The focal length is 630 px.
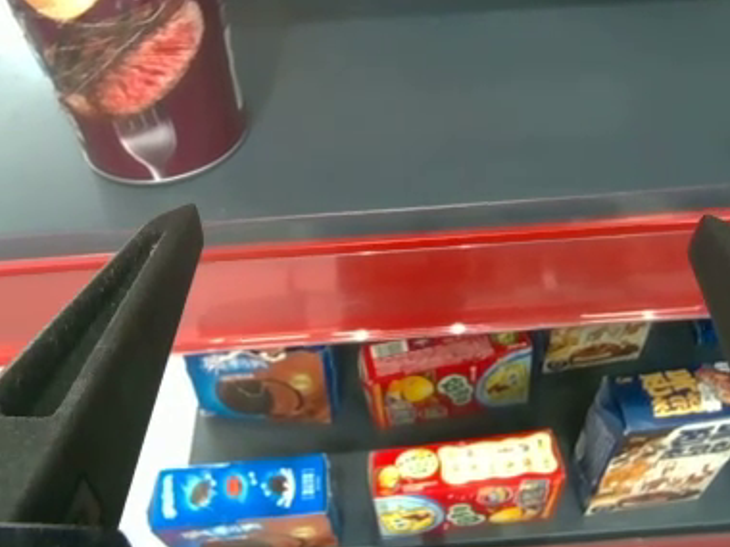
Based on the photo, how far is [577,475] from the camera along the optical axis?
53.3cm

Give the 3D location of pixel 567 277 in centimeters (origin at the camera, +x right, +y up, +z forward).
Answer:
(7.2, -0.1, 22.0)

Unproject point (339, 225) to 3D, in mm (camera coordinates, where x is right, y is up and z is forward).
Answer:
(-9, 17, 217)

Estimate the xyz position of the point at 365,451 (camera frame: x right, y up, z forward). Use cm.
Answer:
(0.2, -16.6, 58.4)

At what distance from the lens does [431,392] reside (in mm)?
564

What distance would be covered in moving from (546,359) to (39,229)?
19.19 inches

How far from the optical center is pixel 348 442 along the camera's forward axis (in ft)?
1.932

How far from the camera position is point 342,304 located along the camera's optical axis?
225mm

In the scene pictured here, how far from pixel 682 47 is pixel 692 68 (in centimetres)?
1.7

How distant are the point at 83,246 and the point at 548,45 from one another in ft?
0.702

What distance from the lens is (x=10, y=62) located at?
0.994 feet

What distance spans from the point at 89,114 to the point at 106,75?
0.72 inches

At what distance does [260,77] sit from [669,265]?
185 mm

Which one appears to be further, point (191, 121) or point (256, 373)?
point (256, 373)

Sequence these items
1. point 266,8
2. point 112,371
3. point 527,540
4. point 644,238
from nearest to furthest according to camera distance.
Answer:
point 112,371
point 644,238
point 266,8
point 527,540

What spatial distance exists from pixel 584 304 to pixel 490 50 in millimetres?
128

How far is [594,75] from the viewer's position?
264 mm

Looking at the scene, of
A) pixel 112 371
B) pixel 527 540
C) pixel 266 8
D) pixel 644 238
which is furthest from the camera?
pixel 527 540

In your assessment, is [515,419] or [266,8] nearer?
[266,8]

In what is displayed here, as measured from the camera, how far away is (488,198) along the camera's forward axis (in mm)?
217

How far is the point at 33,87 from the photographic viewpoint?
28.6 centimetres

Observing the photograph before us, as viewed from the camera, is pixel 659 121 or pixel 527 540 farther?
pixel 527 540

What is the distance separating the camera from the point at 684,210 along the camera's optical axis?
0.216m
